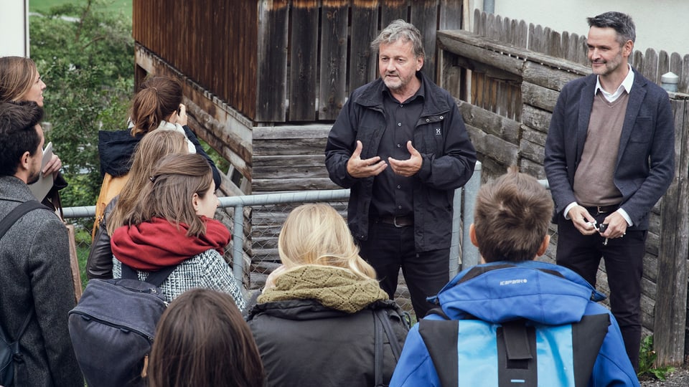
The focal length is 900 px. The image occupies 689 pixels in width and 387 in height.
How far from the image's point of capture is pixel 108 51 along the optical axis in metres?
20.2

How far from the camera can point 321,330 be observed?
303cm

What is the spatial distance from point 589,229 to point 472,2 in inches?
179

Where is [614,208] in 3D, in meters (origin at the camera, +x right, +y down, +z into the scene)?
(1.51, 0.08, 5.03)

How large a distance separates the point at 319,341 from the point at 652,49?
4.02 m

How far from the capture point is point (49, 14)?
76.2 feet

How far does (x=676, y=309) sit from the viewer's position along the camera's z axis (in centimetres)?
601

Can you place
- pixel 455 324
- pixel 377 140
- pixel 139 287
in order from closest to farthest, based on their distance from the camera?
pixel 455 324
pixel 139 287
pixel 377 140

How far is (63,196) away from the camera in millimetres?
11867

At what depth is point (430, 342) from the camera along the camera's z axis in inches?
105

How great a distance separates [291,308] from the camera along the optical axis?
3025 millimetres

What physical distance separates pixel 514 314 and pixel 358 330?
2.15ft

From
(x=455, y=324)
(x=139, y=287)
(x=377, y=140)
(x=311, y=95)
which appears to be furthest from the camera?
(x=311, y=95)

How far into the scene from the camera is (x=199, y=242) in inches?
138

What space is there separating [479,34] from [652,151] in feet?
12.8

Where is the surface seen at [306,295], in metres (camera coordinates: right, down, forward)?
(-0.13, 0.34, 3.03)

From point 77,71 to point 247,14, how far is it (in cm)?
588

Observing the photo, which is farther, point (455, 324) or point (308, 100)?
point (308, 100)

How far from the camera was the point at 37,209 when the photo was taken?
11.5 ft

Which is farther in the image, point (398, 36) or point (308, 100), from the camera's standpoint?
point (308, 100)

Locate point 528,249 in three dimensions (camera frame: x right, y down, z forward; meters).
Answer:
(0.59, 0.18, 2.85)

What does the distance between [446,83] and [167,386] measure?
7.00 metres

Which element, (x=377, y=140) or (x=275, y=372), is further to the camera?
(x=377, y=140)
